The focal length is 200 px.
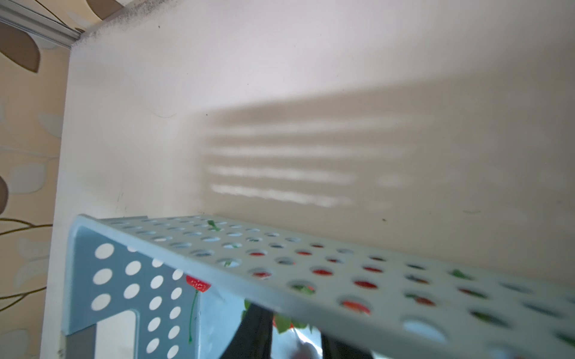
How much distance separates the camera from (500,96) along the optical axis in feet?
0.303

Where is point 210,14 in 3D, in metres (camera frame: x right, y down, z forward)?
(-0.077, -0.150, 0.198)

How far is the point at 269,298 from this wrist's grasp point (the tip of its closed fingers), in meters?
0.047

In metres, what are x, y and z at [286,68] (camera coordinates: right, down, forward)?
(-0.002, -0.076, 0.150)

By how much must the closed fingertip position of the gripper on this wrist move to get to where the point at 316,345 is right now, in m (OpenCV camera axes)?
(0.016, 0.048, 0.031)

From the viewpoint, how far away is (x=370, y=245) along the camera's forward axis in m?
0.116

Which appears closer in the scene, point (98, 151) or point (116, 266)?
point (116, 266)

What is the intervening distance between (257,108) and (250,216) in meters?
0.080

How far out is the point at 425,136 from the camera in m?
0.105

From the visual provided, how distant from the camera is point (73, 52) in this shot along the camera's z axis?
398 millimetres

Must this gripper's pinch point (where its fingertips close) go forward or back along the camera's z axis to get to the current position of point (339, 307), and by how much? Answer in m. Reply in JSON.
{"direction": "back", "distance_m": 0.046}

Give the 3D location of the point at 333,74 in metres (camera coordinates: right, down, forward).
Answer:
(0.029, -0.063, 0.132)

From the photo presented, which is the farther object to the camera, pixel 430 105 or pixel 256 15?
pixel 256 15

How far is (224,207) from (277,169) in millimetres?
60

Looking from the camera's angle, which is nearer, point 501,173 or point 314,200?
point 501,173

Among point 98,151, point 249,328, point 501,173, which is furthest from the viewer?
point 98,151

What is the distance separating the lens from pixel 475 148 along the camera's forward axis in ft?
0.313

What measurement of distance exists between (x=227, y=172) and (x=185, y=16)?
0.582 ft

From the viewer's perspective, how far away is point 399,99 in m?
0.112

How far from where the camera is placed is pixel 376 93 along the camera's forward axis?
118 mm

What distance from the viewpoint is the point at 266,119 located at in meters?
0.156

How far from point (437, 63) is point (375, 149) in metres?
0.050

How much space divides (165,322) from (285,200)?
12.8cm

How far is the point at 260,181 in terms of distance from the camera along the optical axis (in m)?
0.156

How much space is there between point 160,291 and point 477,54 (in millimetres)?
236

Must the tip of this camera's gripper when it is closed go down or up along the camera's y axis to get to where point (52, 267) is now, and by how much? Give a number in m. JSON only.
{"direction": "down", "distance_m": 0.109}

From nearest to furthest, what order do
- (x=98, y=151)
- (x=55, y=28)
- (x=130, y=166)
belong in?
(x=130, y=166)
(x=98, y=151)
(x=55, y=28)
